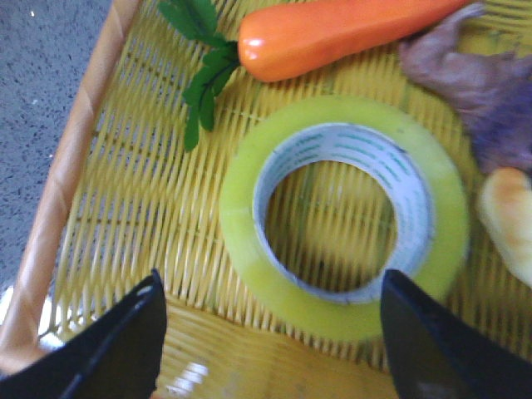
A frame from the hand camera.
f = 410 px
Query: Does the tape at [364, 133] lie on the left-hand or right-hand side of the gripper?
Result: Right
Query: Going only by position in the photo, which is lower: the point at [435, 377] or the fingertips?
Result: The point at [435, 377]
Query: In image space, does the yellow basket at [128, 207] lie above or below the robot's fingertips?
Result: Above
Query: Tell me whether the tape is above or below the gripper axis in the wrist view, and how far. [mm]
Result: Up: 29 millimeters
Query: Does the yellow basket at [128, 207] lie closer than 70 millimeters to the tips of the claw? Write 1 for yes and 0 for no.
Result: 0
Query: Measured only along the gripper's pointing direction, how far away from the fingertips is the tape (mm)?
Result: 90 millimeters
